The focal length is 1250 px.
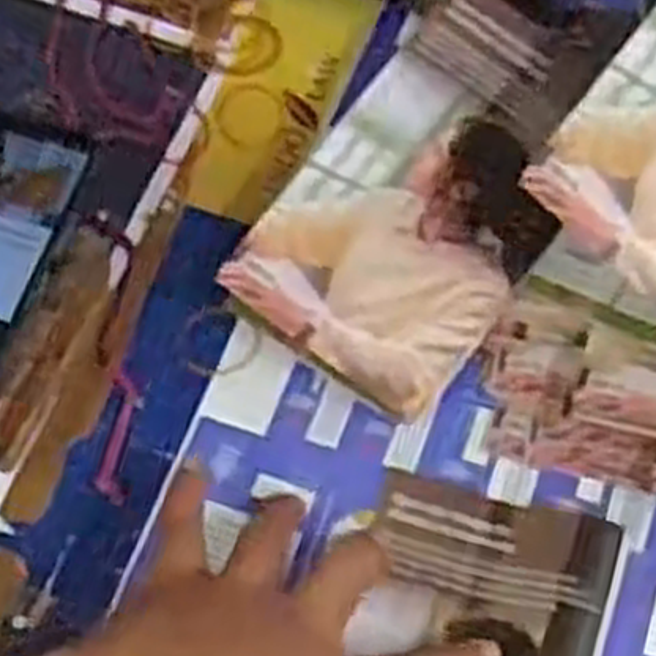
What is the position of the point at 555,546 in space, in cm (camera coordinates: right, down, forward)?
(9.0, 8.6, 48.3)

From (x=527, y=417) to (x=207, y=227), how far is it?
0.553ft

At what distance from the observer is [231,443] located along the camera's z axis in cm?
51.5

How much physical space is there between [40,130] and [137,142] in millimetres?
44

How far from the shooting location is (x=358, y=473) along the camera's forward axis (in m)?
0.511

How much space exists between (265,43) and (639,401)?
0.256 m

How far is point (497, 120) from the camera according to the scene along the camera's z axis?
54.0 centimetres

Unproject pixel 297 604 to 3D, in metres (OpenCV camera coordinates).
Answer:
(-0.011, 0.094, 0.419)

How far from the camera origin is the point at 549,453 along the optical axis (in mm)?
508

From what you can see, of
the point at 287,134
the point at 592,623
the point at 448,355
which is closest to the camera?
the point at 592,623

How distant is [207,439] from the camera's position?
515 mm

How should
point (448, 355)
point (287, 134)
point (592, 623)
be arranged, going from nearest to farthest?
point (592, 623) < point (448, 355) < point (287, 134)

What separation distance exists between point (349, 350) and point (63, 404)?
0.122 meters

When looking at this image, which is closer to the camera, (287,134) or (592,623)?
(592,623)

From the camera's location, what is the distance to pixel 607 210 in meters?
0.466

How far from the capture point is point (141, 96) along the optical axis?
0.597 metres

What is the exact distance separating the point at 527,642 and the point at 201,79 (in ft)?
1.002

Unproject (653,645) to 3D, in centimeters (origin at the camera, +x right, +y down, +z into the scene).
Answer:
(12.7, 12.4, 47.5)

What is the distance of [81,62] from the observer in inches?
23.88

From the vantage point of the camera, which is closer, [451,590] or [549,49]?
[451,590]

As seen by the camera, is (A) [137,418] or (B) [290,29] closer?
(A) [137,418]

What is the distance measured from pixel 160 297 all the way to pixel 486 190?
148 mm

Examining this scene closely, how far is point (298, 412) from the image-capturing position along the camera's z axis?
0.523m
